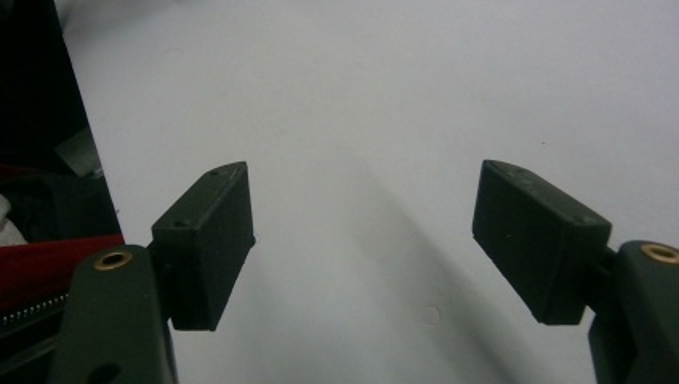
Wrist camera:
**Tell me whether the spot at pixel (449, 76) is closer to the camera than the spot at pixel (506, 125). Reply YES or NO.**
NO

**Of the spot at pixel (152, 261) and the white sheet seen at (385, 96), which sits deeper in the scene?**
white sheet seen at (385, 96)

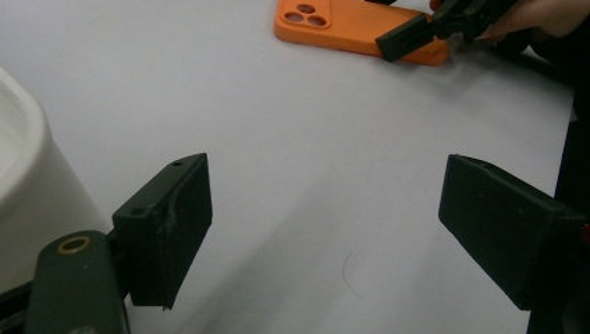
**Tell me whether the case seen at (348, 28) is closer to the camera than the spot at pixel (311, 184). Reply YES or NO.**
NO

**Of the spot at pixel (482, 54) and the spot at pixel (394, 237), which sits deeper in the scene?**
spot at pixel (482, 54)

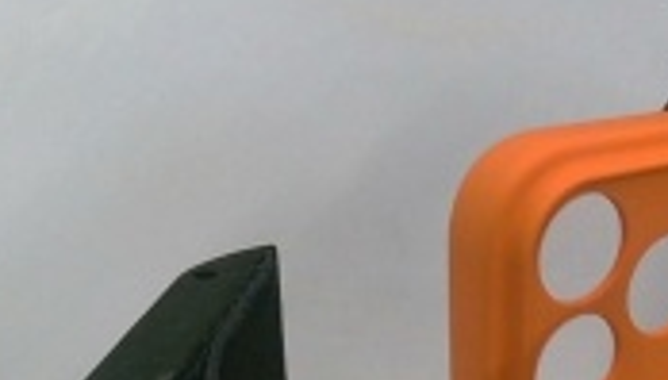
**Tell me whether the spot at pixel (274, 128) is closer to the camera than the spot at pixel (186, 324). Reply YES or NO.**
NO

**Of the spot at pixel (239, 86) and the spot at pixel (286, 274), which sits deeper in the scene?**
spot at pixel (239, 86)

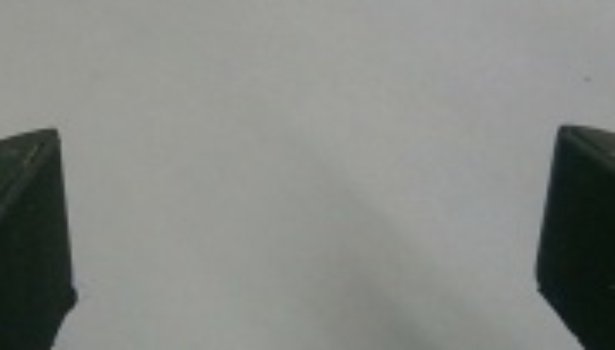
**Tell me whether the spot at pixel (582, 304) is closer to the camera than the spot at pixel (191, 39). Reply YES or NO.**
YES

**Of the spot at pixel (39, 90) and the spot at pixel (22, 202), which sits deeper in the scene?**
spot at pixel (39, 90)

